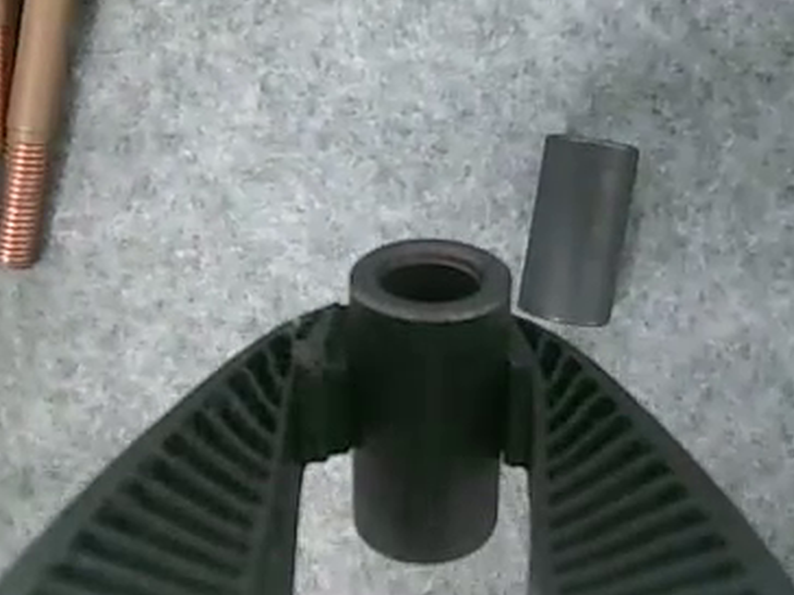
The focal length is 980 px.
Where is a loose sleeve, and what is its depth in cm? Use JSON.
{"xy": [583, 227], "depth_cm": 18.0}
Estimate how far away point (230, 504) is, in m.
0.09
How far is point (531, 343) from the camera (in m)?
0.13
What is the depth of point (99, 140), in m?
0.21
